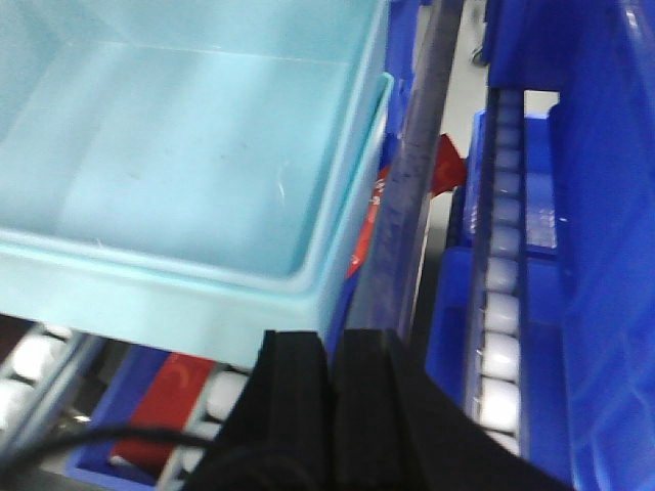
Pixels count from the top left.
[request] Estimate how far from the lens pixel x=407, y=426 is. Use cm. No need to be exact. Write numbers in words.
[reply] eight centimetres
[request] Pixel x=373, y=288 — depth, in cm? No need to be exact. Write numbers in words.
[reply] thirty-seven centimetres
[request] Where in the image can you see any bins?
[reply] x=173, y=173
